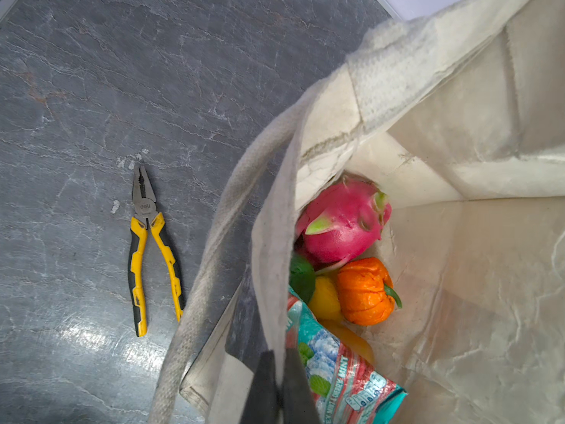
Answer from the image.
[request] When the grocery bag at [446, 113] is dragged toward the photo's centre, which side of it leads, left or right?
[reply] Left
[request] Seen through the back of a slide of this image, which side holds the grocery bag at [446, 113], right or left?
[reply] Left
